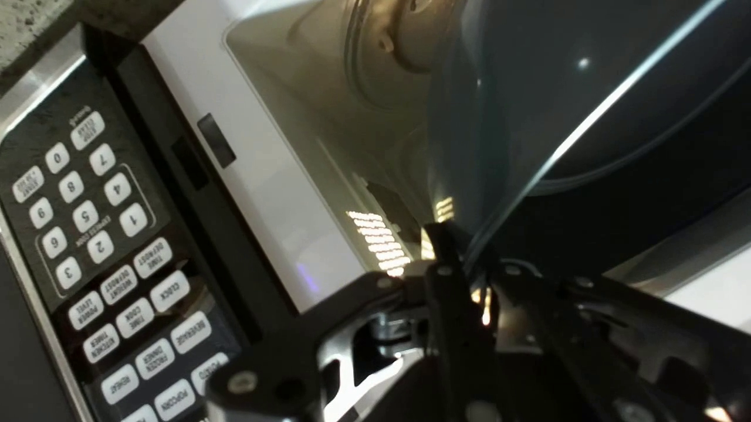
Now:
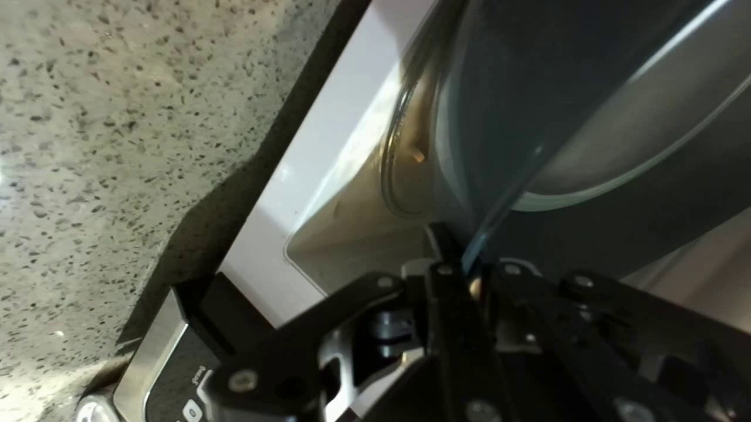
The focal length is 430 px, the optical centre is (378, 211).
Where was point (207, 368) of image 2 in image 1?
[94, 113]
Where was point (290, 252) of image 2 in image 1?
[229, 40]
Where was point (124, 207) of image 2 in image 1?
out of view
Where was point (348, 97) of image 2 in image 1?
out of view
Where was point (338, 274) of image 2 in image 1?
[271, 93]
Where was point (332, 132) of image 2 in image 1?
out of view
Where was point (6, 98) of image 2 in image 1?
out of view
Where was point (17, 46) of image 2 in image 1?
out of view
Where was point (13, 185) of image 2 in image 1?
out of view
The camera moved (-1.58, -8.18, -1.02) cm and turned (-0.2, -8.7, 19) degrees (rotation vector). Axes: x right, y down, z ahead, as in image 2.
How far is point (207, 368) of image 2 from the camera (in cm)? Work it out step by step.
Same point in image 1: (94, 113)
Lens distortion: small
With the camera's turn undone = (94, 113) rotated by (0.2, 8.7, -19) degrees = (164, 199)
Shift in y = 199 − 368 = -169 px
Pixels from centre = 199 − 211 = -12 px
Depth = (focal length × move down − pixels from centre × move ahead) ÷ shift = (430 × (-8.18) − (-12) × (-1.02)) ÷ (-169) = (-3517.4 − 12.24) ÷ (-169) = -3529.64 ÷ (-169) = 20.9 cm
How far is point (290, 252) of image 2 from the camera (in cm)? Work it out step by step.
Same point in image 1: (229, 40)
Lens distortion: small
With the camera's turn undone = (229, 40) rotated by (0.2, 8.7, -19) degrees = (253, 91)
Shift in y = 91 − 252 = -161 px
Pixels from centre = 91 − 211 = -120 px
Depth = (focal length × move down − pixels from centre × move ahead) ÷ shift = (430 × (-8.18) − (-120) × (-1.02)) ÷ (-161) = (-3517.4 − 122.4) ÷ (-161) = -3639.8 ÷ (-161) = 22.6 cm
